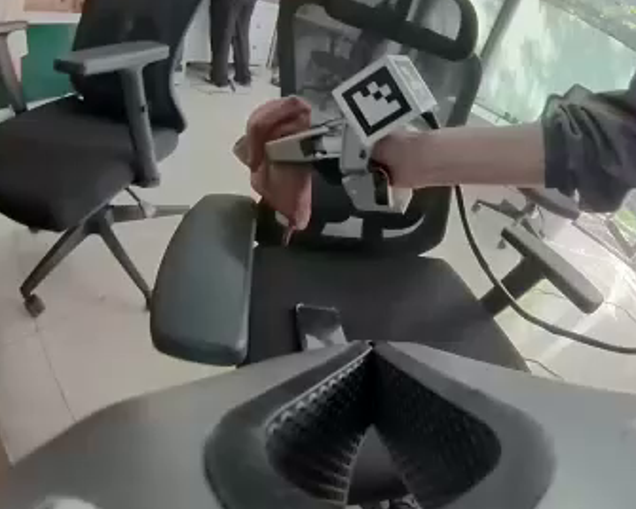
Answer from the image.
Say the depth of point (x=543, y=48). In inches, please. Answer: 67.9 in
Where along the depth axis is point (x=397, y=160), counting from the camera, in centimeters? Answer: 28.2 cm
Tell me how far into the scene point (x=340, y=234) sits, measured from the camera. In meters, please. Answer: 0.683 m
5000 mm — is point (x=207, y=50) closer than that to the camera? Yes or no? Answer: Yes
